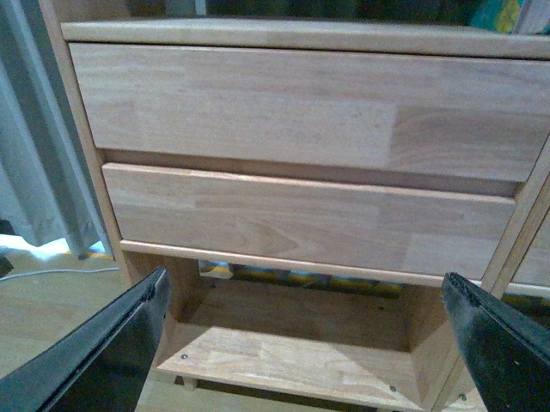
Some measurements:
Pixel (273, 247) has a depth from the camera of 19.8 in.
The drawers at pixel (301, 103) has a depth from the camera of 15.2 in.
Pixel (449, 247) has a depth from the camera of 18.0 in.
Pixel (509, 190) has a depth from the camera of 16.1 in.
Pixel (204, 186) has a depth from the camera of 18.4 in.
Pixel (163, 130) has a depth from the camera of 17.1 in.
